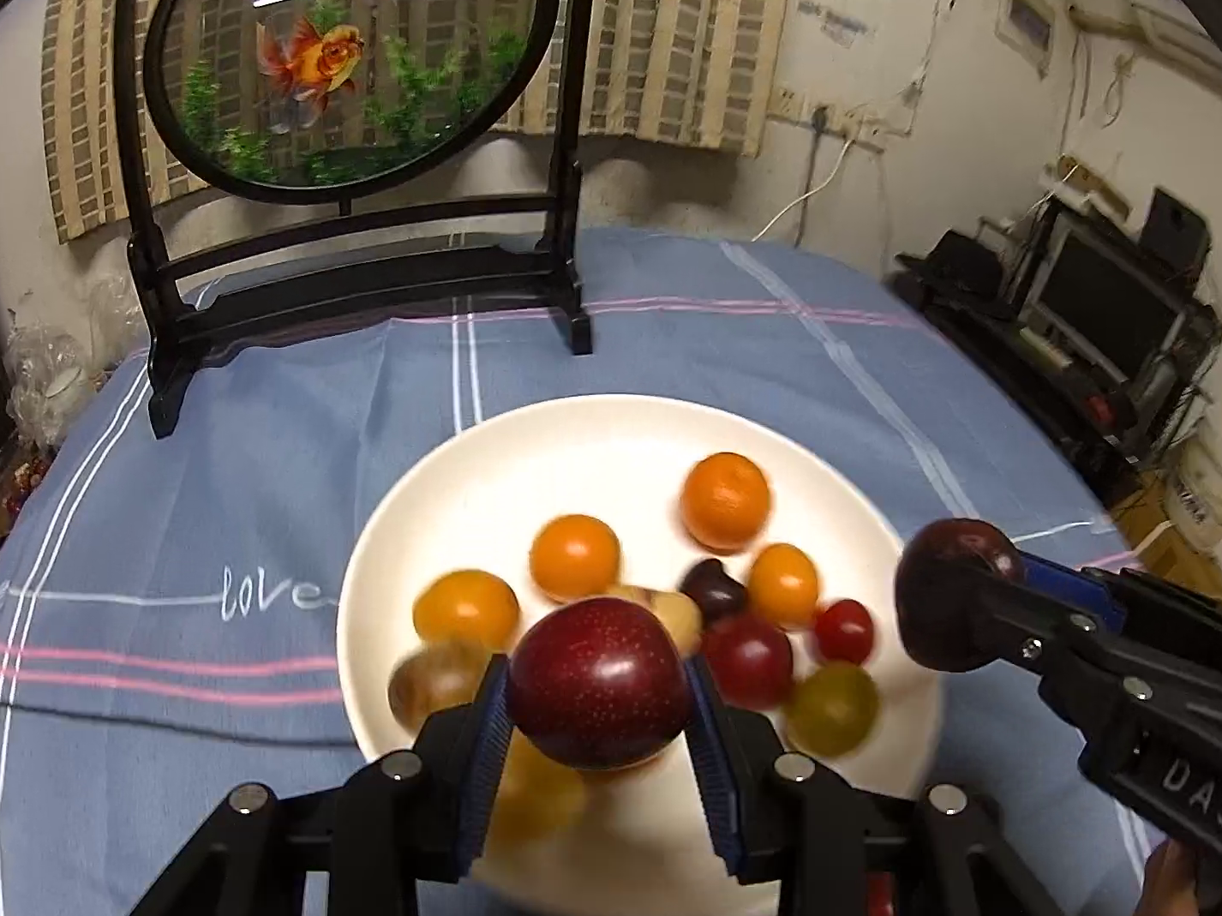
Looking at the picture, what's the actual width of the speckled red plum in mm? -> Probably around 36 mm.
Checking: how far is the white oval plate seen at (416, 521) from the black stand seen at (356, 272) in mm? -> Looks like 253 mm.
Which of the white oval plate or the black stand is the shorter distance from the camera? -> Pretty sure it's the white oval plate.
